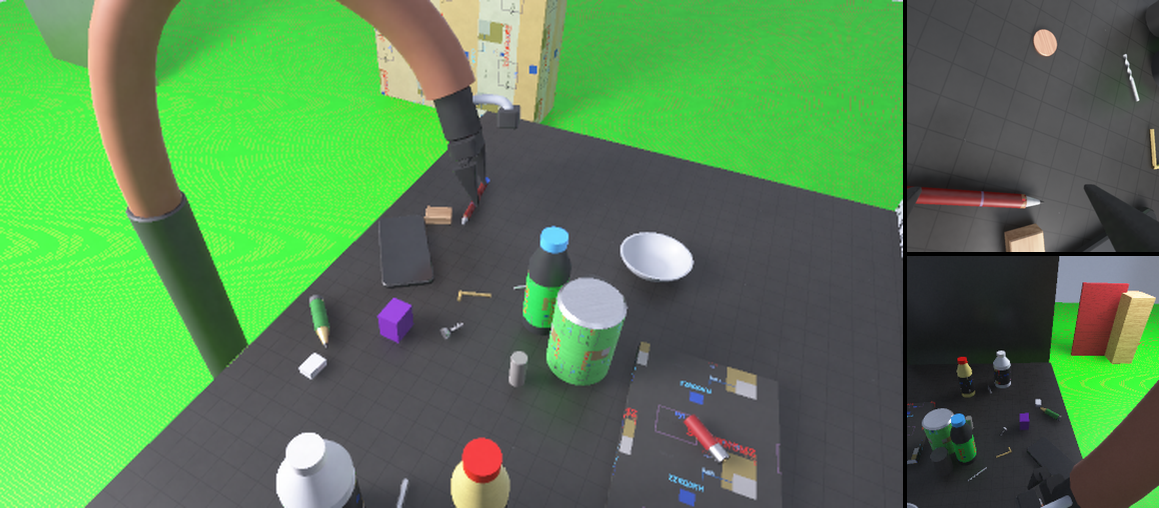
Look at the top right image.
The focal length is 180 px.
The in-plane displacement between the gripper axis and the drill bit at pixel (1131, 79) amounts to 13.6 centimetres to the right and 5.9 centimetres up.
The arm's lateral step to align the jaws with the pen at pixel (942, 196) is 4.1 centimetres to the left.
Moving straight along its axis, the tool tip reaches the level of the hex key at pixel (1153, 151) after 8.3 centimetres.
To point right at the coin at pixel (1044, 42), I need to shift 3.7 centimetres to the right and 9.2 centimetres up.
